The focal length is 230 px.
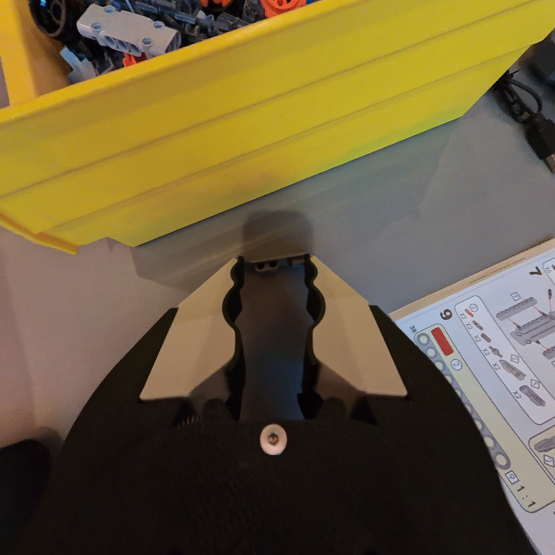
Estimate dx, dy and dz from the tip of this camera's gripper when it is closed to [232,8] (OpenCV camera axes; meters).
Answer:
(-0.035, -0.207, 0.038)

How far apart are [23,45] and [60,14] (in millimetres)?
35

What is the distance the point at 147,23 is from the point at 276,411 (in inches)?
9.80

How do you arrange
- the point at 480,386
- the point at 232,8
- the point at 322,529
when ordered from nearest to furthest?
1. the point at 322,529
2. the point at 480,386
3. the point at 232,8

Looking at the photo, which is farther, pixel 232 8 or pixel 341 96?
pixel 232 8

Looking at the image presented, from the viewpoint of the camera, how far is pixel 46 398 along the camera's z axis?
0.458 feet

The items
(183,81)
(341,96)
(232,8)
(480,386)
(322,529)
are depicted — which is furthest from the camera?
(232,8)

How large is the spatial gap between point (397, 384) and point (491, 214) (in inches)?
6.56

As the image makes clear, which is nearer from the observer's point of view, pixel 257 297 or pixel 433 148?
pixel 257 297

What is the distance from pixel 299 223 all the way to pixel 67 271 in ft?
0.53

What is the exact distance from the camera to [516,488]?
116 mm

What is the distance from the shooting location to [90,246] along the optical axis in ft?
0.53

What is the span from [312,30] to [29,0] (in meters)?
0.20

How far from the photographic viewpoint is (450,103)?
15.3 cm

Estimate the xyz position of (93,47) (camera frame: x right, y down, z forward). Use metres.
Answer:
(-0.122, -0.153, 0.155)

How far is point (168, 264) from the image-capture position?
0.16 meters

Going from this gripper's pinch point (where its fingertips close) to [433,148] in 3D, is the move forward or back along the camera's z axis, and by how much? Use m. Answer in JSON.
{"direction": "forward", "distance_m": 0.022}

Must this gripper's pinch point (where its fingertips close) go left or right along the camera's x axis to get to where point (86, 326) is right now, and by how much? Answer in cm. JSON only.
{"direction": "left", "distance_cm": 12.1}

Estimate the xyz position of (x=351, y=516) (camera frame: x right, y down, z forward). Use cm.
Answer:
(1.3, 4.1, 4.0)

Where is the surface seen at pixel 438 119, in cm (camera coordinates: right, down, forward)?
(11.5, -11.3, 16.6)

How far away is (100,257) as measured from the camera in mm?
160

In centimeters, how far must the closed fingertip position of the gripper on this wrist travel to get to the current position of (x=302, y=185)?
6.1

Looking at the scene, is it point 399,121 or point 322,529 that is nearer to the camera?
point 322,529

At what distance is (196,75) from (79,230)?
97mm

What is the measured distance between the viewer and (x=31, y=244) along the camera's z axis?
16.4cm

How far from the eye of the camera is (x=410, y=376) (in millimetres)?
67

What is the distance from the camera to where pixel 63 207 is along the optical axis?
99 mm
